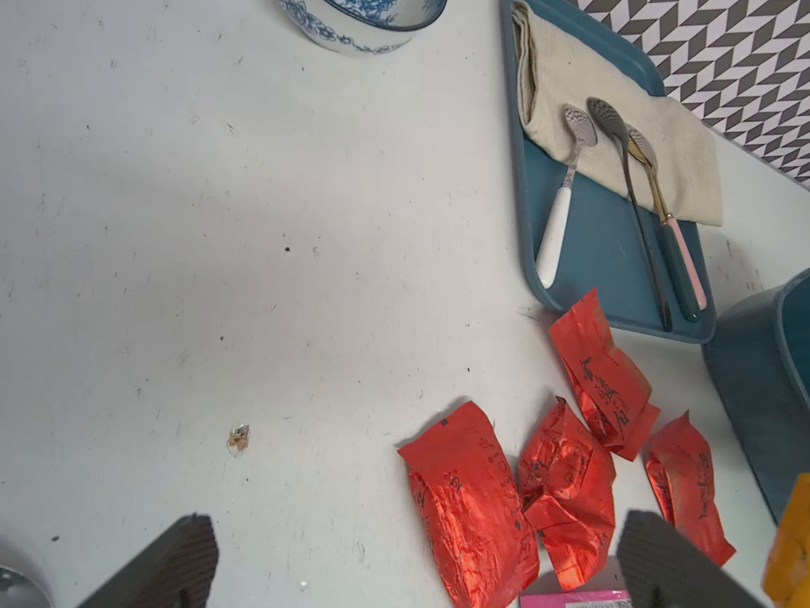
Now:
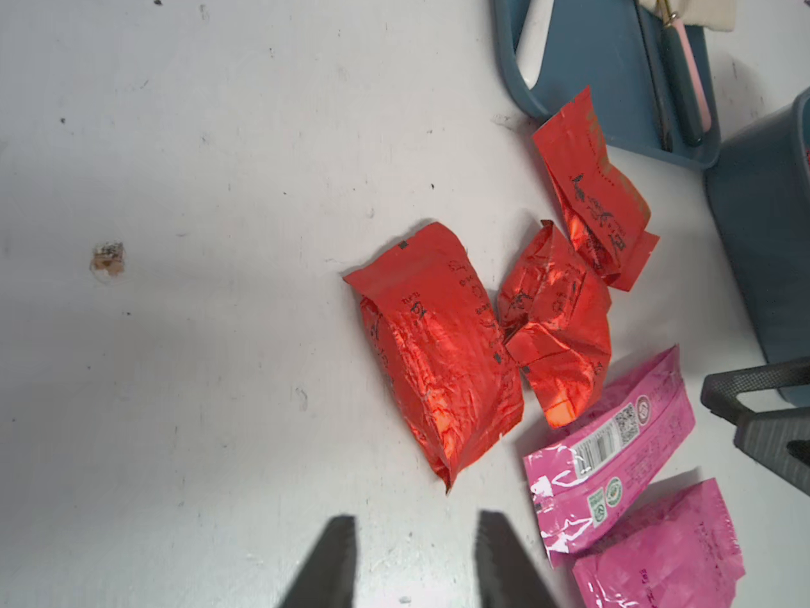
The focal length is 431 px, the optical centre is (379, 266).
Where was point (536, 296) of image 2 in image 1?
[551, 467]
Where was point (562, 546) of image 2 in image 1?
out of view
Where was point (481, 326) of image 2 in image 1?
[504, 497]
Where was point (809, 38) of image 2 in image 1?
[800, 210]
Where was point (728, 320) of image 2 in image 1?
[733, 486]
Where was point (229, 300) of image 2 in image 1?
[315, 469]
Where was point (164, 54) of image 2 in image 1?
[286, 282]
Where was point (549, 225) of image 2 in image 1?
[562, 402]
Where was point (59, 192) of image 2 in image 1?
[214, 388]
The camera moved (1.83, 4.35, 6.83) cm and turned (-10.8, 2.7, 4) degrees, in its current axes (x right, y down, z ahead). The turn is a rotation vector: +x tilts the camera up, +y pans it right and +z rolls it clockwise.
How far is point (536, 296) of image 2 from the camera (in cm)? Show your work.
Same point in image 1: (551, 467)
Lens distortion: small, but non-square pixels can throw off triangulation
Depth by eye ≈ 21.7 cm
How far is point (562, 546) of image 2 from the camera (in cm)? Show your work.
Same point in image 1: out of view, so can't triangulate
Depth by eye ≈ 21.3 cm
